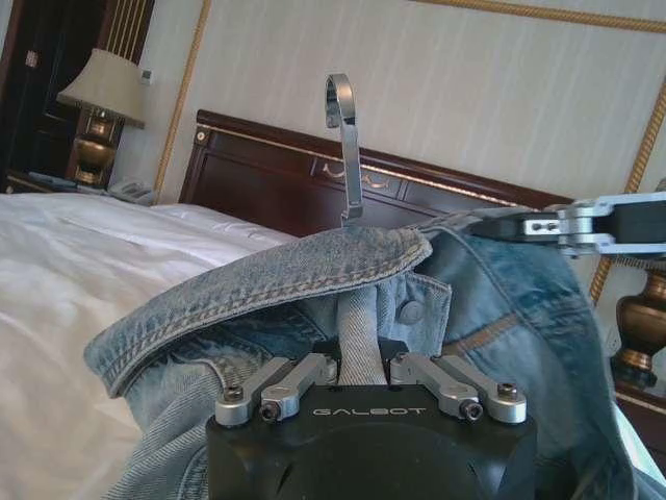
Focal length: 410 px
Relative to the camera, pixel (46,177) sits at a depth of 203 centimetres.
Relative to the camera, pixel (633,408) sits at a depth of 133 centimetres.
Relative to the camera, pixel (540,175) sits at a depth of 181 centimetres.
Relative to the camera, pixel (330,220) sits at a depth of 207 centimetres.
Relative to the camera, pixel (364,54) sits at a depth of 206 centimetres.
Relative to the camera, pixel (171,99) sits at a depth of 240 centimetres.
